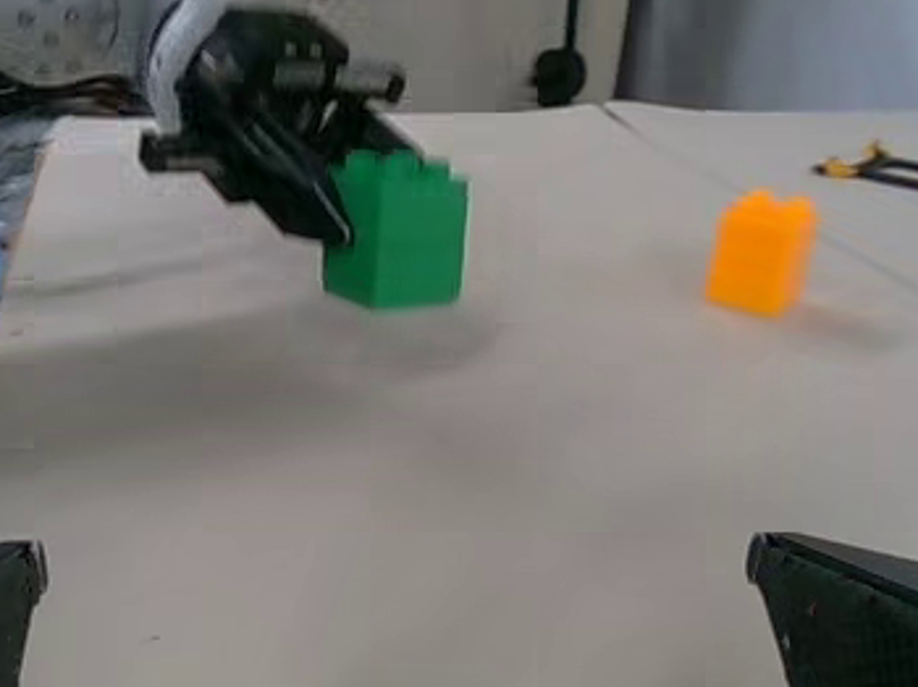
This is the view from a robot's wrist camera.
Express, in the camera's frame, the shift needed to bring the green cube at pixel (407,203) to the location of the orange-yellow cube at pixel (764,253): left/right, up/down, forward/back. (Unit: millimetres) 146 mm right, 4 mm down and 58 mm forward
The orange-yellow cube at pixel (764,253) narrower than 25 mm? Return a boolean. False
